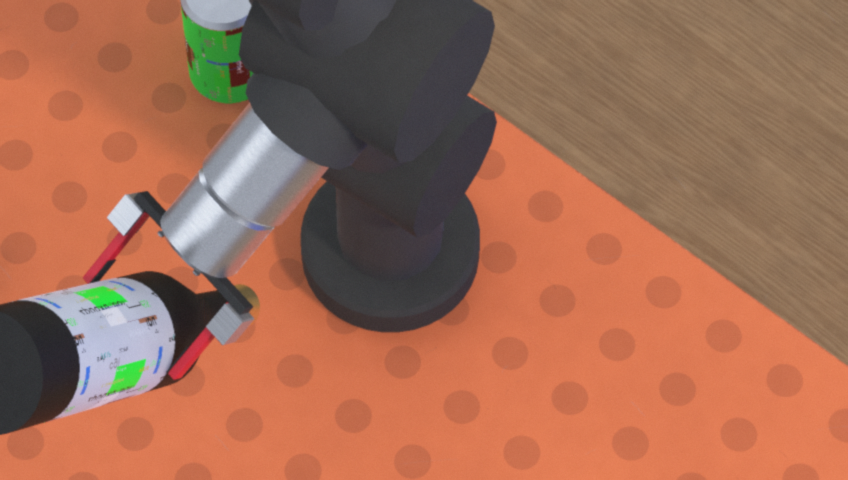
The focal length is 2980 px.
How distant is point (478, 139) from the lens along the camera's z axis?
7.041ft

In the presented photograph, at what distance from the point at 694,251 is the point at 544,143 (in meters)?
0.213

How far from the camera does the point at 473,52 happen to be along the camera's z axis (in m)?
1.799

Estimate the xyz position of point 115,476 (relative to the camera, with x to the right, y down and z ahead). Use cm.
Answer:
(-23.2, 17.8, 224.4)

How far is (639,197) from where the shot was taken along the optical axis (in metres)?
3.338

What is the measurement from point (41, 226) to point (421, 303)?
12.25 inches

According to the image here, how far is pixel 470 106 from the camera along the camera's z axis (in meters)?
2.121

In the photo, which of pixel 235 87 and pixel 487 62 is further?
pixel 487 62

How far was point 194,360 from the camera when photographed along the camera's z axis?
1884 millimetres

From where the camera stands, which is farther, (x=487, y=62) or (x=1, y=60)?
(x=487, y=62)

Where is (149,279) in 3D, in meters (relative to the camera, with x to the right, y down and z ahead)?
(-0.175, 0.025, 1.905)

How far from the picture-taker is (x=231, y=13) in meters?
2.287

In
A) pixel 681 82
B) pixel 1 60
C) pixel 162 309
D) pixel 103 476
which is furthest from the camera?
pixel 681 82

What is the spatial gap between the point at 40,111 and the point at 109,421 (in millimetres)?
278

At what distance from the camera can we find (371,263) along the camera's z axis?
89.03 inches

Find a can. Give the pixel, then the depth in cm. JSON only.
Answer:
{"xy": [216, 48], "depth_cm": 230.9}

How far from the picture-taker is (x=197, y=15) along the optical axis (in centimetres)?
228.6

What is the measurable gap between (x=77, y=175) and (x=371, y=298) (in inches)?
10.51
